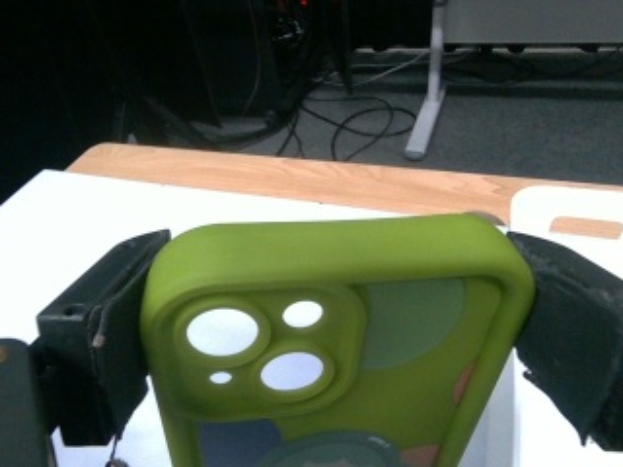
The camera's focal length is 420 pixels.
The distance between the lens and the spot at pixel (400,135) is 162 centimetres.
The range from the camera to the spot at pixel (345,368) is 8 centimetres.
Comparing how far the spot at pixel (8,30) and the spot at pixel (312,388) are from the camera, the nearer is the spot at pixel (312,388).
Along the camera's viewing axis, the spot at pixel (542,28) is 144 centimetres out.
The range from the camera to the spot at pixel (507,141) is 152 centimetres.
The real-world distance between the spot at pixel (345,368) and the spot at pixel (8,30) is approximately 145 centimetres.
Straight-line distance, the spot at pixel (312,388) to the spot at pixel (542,28): 171 centimetres.
The spot at pixel (534,158) sits 144 centimetres from the camera.
